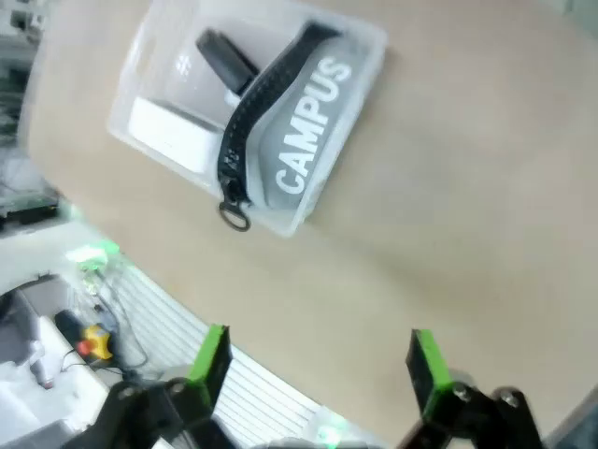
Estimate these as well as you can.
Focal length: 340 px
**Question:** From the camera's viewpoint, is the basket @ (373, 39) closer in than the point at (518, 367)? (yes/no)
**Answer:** Yes

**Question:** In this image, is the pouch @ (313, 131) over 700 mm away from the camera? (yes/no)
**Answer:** No

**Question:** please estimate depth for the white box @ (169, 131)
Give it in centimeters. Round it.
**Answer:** 36 cm, roughly.

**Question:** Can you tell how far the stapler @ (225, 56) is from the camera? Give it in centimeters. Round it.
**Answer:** 35 cm from the camera.

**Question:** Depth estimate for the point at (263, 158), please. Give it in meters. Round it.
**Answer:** 0.32 m or so.

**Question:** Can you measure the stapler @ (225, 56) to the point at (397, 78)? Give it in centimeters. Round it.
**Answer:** It's about 20 cm.

